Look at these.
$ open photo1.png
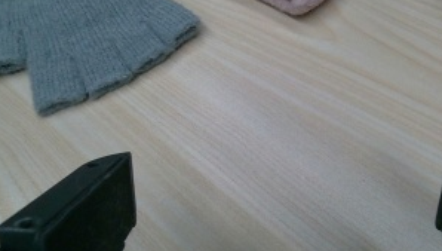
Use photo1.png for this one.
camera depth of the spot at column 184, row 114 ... 15.9 cm
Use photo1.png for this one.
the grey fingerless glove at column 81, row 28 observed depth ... 19.1 cm
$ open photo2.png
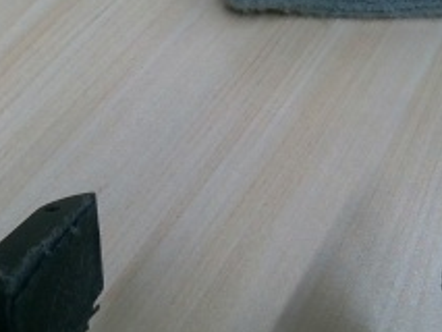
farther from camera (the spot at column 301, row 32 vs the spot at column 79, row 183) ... the spot at column 301, row 32
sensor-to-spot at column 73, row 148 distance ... 13.2 cm
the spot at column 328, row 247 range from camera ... 12.7 cm
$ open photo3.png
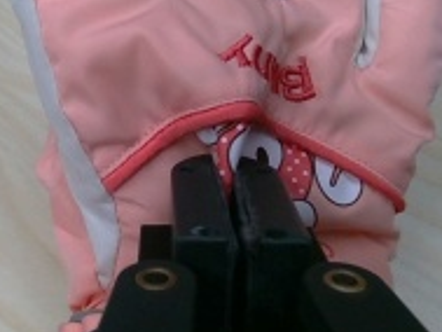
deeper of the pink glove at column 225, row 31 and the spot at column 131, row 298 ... the pink glove at column 225, row 31
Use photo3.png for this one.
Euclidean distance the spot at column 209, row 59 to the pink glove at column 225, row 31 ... 0.8 cm
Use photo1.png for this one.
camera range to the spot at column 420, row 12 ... 17.6 cm
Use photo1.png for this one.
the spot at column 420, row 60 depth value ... 15.8 cm
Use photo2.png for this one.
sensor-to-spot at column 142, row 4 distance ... 16.0 cm
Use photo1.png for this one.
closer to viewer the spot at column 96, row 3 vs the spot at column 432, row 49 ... the spot at column 432, row 49
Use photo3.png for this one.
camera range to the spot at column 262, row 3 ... 11.5 cm
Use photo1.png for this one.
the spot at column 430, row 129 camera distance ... 13.7 cm
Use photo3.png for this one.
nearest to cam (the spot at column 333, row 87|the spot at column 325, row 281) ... the spot at column 325, row 281
